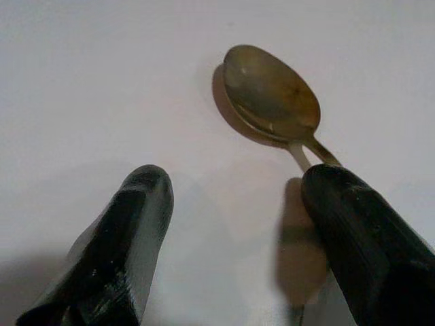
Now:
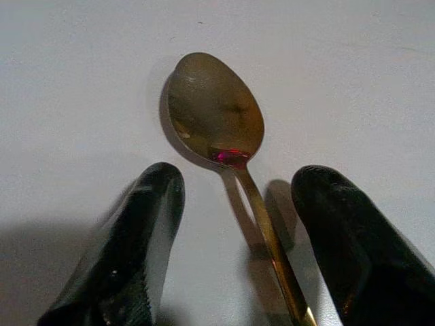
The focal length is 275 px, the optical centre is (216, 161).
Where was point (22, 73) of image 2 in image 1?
[72, 89]
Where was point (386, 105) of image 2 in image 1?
[417, 71]
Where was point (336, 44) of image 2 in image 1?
[353, 23]
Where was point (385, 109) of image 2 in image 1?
[417, 75]
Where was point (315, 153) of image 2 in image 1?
[362, 124]
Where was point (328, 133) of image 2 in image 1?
[370, 104]
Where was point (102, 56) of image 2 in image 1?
[141, 64]
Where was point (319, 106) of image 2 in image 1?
[354, 81]
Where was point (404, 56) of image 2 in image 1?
[422, 24]
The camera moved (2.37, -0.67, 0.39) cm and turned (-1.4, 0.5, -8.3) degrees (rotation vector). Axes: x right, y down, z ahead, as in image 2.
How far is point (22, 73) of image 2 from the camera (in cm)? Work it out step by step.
In image 1: (72, 89)
Lens distortion: small
Corrected for the turn = (72, 89) rotated by (1.4, -0.5, 8.3) degrees = (80, 61)
Parallax in x = 80 - 22 = 58 px
Pixels from centre = 80 - 216 = -136 px
Depth = (focal length * move right - pixels from centre * move ahead) / parallax = (275 * 2.37 - (-136) * 0.39) / 58 = (651.75 - (-53.04)) / 58 = 704.79 / 58 = 12.2 cm
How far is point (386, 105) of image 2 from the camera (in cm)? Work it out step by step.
In image 1: (417, 71)
Lens distortion: small
Corrected for the turn = (417, 71) rotated by (1.4, -0.5, 8.3) degrees = (426, 94)
Parallax in x = 426 - 386 = 40 px
Pixels from centre = 426 - 216 = 210 px
Depth = (focal length * move right - pixels from centre * move ahead) / parallax = (275 * 2.37 - 210 * 0.39) / 40 = (651.75 - 81.9) / 40 = 569.85 / 40 = 14.2 cm
